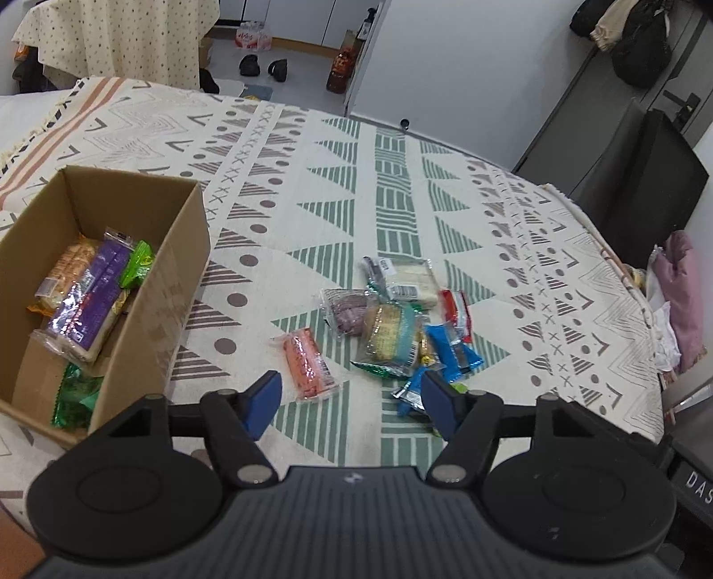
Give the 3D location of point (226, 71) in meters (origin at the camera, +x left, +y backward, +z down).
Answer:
(0.744, -1.530, -1.339)

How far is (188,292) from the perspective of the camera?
0.765 ft

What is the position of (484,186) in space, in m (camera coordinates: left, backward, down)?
(-0.235, -0.533, -0.196)

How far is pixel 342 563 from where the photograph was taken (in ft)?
0.125

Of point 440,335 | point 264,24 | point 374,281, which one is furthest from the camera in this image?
point 264,24

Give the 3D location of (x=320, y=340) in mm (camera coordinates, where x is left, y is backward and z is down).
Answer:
(27, -284, 37)

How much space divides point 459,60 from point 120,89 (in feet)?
4.288

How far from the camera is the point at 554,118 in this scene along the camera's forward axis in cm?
122.7

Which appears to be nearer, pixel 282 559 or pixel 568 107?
pixel 282 559

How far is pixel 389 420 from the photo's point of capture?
25.8 centimetres

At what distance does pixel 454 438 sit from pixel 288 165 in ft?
1.394

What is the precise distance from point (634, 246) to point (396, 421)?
752mm

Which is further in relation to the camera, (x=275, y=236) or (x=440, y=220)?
(x=440, y=220)

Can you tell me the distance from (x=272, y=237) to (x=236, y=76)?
1.784 m

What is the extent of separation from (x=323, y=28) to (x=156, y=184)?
8.366ft

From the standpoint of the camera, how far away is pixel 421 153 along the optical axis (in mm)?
538

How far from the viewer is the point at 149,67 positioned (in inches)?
21.38

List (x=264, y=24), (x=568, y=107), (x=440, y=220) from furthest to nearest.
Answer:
(x=264, y=24) → (x=568, y=107) → (x=440, y=220)

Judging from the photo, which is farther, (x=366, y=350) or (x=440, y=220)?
(x=440, y=220)

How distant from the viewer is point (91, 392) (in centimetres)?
16.4

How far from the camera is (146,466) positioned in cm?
5.4

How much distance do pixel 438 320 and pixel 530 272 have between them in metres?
0.210

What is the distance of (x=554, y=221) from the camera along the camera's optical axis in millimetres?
535
